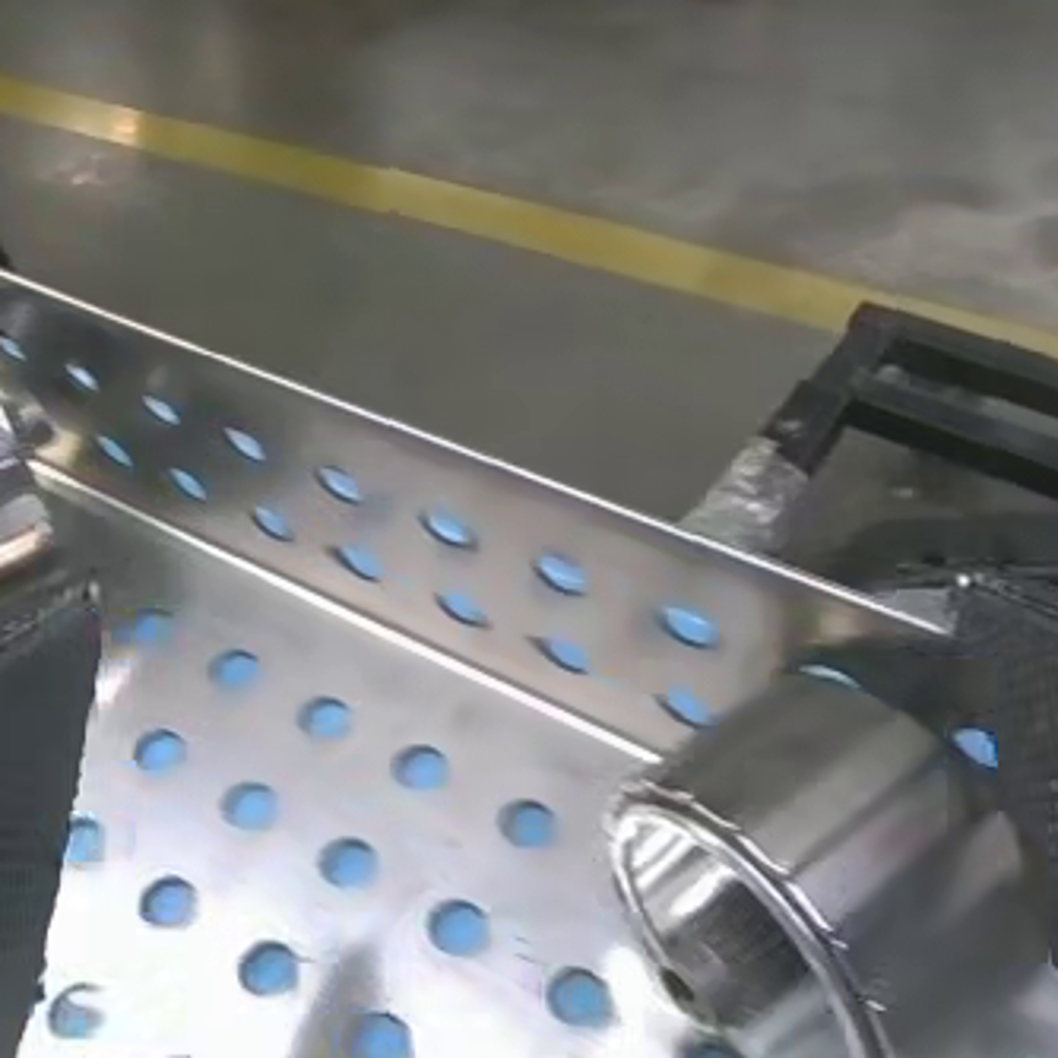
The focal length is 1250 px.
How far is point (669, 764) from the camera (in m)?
0.128
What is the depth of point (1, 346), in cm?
19.9
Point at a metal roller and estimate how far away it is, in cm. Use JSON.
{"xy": [828, 904], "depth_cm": 11.5}
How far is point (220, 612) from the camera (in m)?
0.179
